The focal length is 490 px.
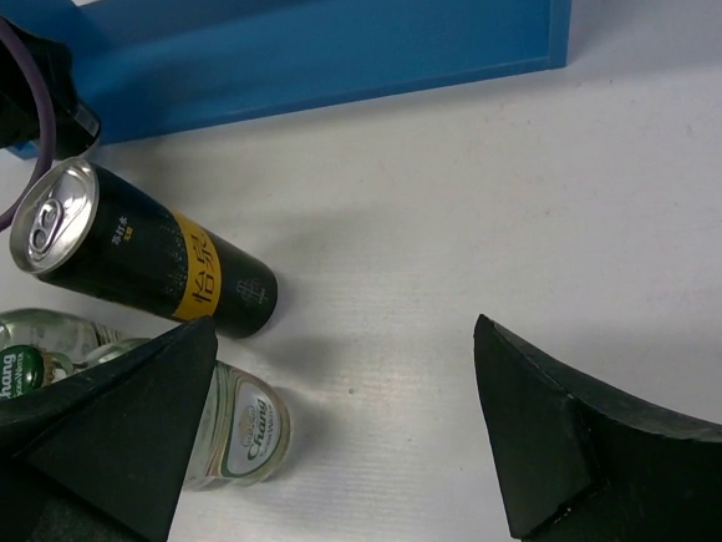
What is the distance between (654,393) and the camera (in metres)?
0.248

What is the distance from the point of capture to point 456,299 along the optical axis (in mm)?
297

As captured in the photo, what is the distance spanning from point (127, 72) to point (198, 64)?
0.273ft

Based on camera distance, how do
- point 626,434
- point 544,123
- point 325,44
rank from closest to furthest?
point 626,434
point 544,123
point 325,44

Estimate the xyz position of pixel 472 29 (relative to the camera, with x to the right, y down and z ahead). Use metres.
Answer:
(0.083, -0.181, 0.365)

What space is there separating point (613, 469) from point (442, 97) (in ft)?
1.090

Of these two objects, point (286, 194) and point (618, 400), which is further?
point (286, 194)

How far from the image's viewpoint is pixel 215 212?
0.382 meters

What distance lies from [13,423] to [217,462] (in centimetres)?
16.4

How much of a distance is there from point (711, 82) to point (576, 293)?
0.163m

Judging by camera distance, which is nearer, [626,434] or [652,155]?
[626,434]

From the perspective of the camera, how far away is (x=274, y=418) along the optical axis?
26.2 cm

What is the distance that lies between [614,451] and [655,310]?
23.3cm

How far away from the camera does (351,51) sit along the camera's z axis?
1.290ft

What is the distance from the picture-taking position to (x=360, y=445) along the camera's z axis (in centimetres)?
28.1

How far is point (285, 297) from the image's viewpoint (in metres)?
0.334

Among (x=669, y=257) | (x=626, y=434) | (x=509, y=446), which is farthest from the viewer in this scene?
(x=669, y=257)

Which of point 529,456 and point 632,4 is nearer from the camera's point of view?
point 529,456

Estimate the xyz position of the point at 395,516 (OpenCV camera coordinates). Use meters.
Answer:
(0.018, 0.132, 0.261)

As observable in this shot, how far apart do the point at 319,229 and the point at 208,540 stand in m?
0.207

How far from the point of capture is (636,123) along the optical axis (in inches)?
12.07

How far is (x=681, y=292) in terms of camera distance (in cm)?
26.2

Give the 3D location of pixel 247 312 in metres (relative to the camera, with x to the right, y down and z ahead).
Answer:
(-0.070, 0.025, 0.298)
